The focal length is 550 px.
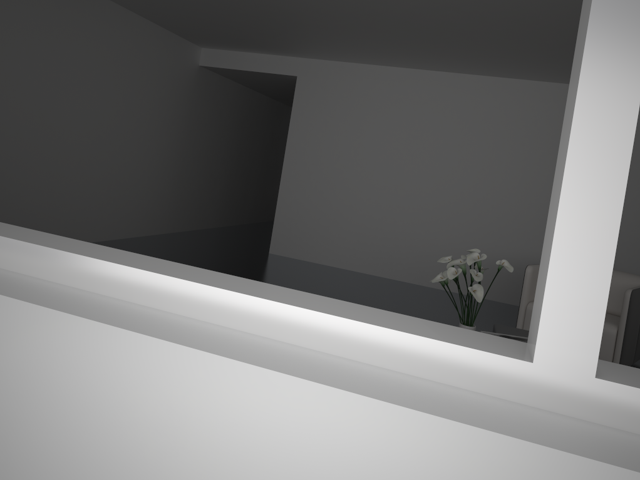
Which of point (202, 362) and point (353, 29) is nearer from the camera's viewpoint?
point (202, 362)

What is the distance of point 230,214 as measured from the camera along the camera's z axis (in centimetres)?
900

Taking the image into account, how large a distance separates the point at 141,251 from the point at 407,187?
10.1 ft

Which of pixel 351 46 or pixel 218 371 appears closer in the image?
pixel 218 371

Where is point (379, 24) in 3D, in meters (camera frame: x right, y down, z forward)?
(0.53, -1.90, 4.69)

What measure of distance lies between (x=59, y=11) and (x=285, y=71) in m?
2.80

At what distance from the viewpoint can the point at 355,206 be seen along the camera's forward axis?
6.67 meters

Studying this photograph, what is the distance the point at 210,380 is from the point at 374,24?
4.13m

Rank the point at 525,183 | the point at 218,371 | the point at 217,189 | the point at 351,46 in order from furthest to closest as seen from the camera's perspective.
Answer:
the point at 217,189
the point at 525,183
the point at 351,46
the point at 218,371

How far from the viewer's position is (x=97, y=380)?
1397mm

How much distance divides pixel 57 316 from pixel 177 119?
232 inches

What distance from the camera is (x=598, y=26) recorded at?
0.73 m

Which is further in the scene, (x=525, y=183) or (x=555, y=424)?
(x=525, y=183)

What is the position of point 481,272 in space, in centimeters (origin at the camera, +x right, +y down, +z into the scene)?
(103, 20, 357)

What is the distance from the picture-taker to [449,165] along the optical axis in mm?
6308

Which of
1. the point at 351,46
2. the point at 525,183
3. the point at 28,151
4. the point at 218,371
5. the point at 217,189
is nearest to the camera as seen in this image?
the point at 218,371

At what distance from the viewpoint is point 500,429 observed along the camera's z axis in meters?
0.71

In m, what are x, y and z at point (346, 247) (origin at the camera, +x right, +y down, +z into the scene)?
(0.32, 0.09, 6.74)

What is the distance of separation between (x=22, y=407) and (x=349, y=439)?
856mm

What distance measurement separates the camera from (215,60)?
705 cm

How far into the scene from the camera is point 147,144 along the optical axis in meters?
6.44

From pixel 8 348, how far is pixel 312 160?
5.50 metres

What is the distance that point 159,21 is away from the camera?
5.92 metres
